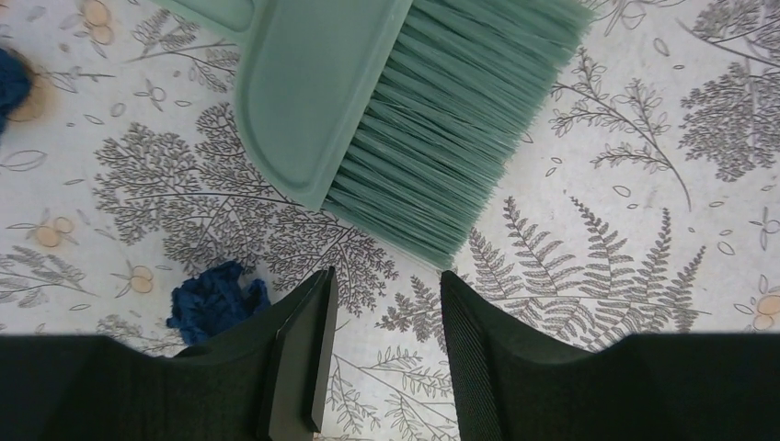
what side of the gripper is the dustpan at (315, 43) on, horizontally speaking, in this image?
left
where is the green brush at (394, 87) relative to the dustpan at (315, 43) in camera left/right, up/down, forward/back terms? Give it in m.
right by 0.031 m; down by 0.018 m; forward by 0.000 m
